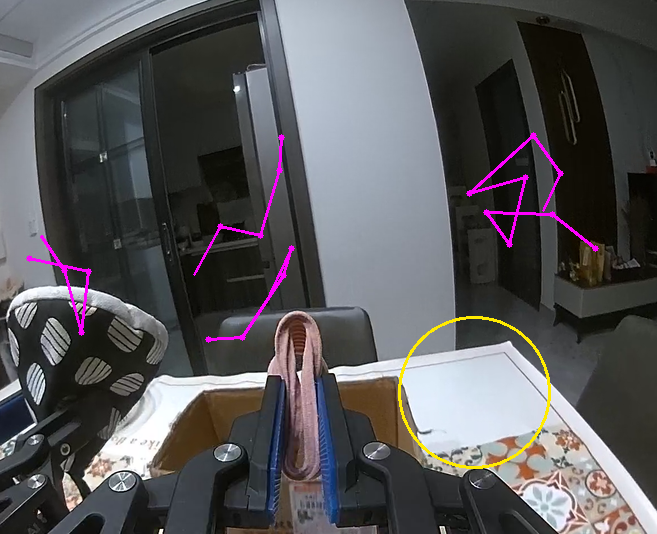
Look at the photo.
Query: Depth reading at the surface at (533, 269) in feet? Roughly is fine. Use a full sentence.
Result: The estimated depth of the surface at (533, 269) from the camera is 9 ft.
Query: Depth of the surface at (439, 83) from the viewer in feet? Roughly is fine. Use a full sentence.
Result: As far as I can tell, the surface at (439, 83) is 11 ft from the camera.
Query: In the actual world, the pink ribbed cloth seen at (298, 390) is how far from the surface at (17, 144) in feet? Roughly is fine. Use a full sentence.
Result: The direct distance between the pink ribbed cloth seen at (298, 390) and the surface at (17, 144) works out to 8 ft.
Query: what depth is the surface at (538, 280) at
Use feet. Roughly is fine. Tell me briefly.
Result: The depth of the surface at (538, 280) is 8 ft.
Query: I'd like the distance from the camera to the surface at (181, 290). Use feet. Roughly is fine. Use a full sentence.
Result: The distance from the camera to the surface at (181, 290) is 5 ft.
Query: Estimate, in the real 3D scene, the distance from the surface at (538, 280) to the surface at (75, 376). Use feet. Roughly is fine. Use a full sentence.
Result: Measured point to point, the surface at (538, 280) and the surface at (75, 376) are 10 ft apart.
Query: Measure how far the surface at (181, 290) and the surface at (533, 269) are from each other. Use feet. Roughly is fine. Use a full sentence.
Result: The straight-line distance between the surface at (181, 290) and the surface at (533, 269) is 9 ft.
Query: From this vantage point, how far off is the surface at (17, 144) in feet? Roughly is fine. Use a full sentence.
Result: From where the picture was taken, the surface at (17, 144) is about 5 ft away.
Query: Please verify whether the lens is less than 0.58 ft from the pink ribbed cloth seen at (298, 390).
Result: yep
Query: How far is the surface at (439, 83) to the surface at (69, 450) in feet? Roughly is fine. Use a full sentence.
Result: The distance separating the surface at (439, 83) and the surface at (69, 450) is roughly 13 ft.
